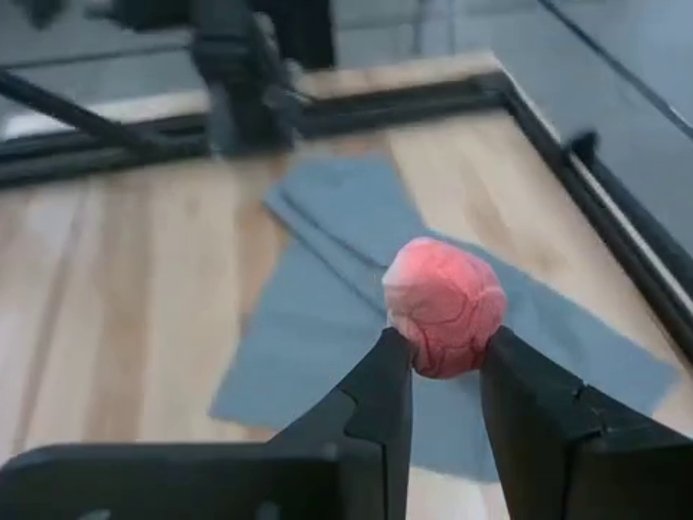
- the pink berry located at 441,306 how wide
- 1 inch
